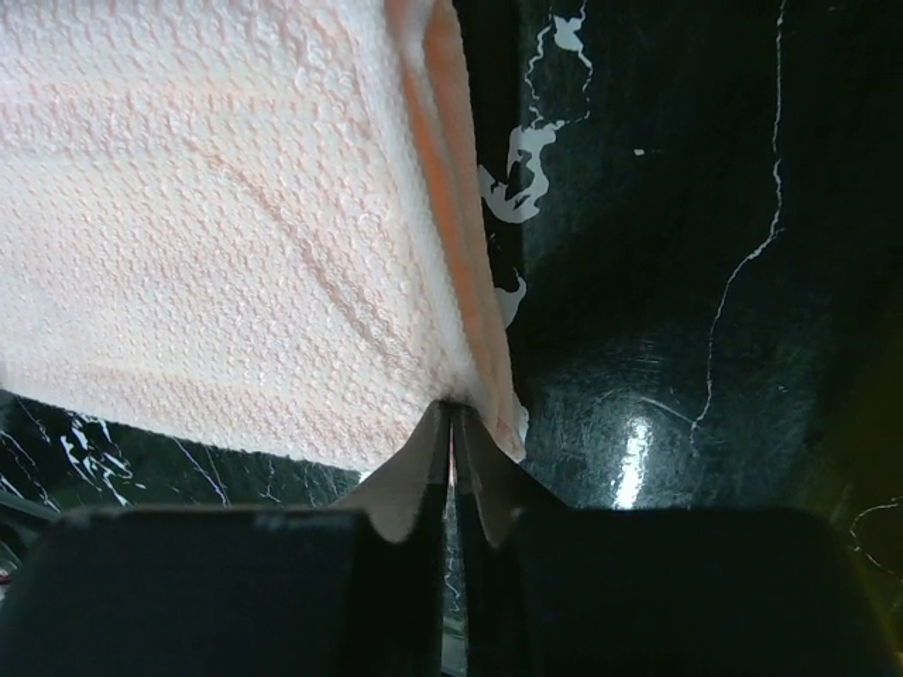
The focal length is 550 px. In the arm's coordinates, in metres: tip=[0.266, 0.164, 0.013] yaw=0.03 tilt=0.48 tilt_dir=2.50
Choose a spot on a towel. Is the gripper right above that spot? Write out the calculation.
Towel: at (246, 264)
Going straight down, the gripper lands at: (460, 401)
Gap right in the image ~ -0.055 m
Gap up in the image ~ 0.038 m
Image right, in the arm's axes = (cos(yaw), sin(yaw)) = (cos(0.03), sin(0.03)) = (1.000, 0.030)
Image up, in the arm's axes = (-sin(yaw), cos(yaw)) = (-0.030, 1.000)
Move = gap right * image right + gap up * image up = -0.055 * (1.000, 0.030) + 0.038 * (-0.030, 1.000) = (-0.056, 0.036) m
Goal = tip + move = (0.266, 0.164) + (-0.056, 0.036) = (0.210, 0.200) m
Distance to move = sqrt((-0.056)**2 + 0.036**2) = 0.067 m
Lined up (within 0.02 m)? 0.067 >= 0.02, so no
